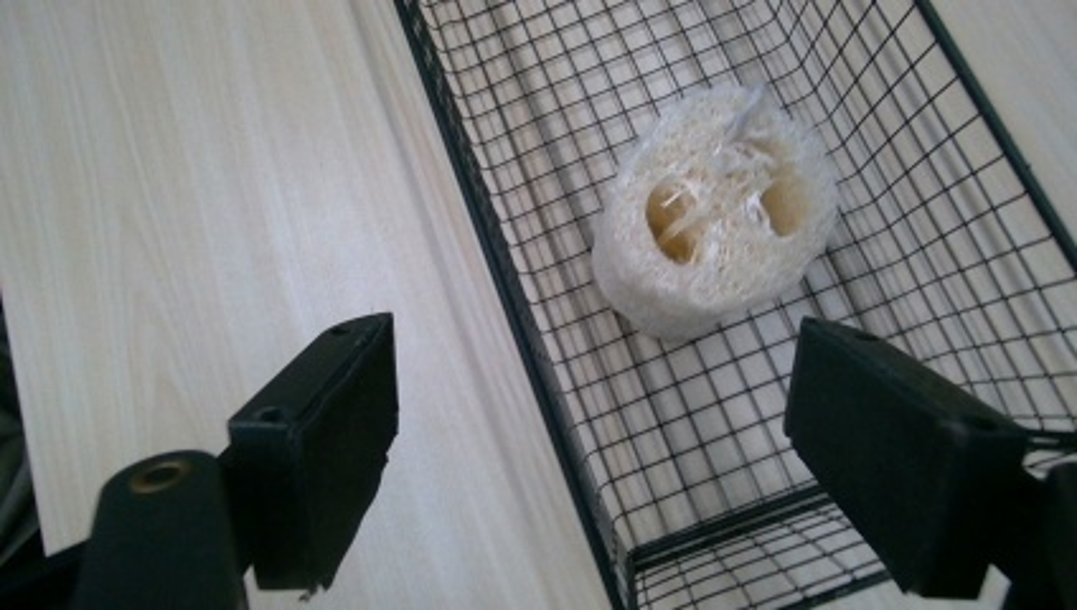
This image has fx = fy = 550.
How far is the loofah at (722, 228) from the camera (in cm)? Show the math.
Actual span ≈ 6.0 cm
Edges: (629, 150), (791, 285)
Span in the image = √((791 - 629)² + (285 - 150)²) = 211 px
Depth = focal length · actual span / span in the image = 550 · 6.0 / 211 = 15.6 cm
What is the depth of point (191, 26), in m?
0.283
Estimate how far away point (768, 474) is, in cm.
21.4
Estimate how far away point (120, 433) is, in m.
0.249
